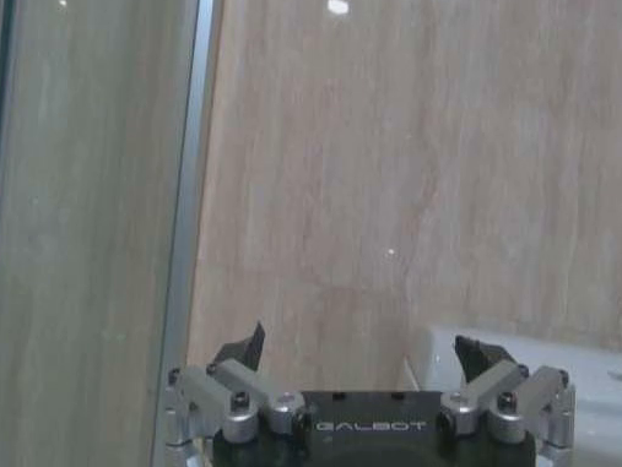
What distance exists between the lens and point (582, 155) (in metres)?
0.670

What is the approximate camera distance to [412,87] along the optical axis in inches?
26.66

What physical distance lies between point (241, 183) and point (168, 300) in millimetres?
183

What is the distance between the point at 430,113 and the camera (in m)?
0.677

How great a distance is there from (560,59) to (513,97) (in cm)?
10.2

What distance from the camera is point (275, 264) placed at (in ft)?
2.250

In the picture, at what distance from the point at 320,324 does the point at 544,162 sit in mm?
452

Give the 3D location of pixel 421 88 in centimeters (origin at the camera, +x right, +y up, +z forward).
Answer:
(19.2, 19.0, 67.7)

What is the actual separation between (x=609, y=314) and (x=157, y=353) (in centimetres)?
77.4

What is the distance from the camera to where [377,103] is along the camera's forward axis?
680mm

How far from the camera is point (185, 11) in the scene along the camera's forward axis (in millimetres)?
657

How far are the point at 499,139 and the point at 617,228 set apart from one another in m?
0.253

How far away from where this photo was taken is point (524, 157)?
67.3cm

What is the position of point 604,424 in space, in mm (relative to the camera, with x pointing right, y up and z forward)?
(273, -134, 348)

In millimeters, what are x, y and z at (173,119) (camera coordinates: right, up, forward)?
(-225, 140, 667)

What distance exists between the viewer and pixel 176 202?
2.169 feet

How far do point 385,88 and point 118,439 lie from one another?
57.2 cm

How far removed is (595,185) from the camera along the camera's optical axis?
0.670 meters
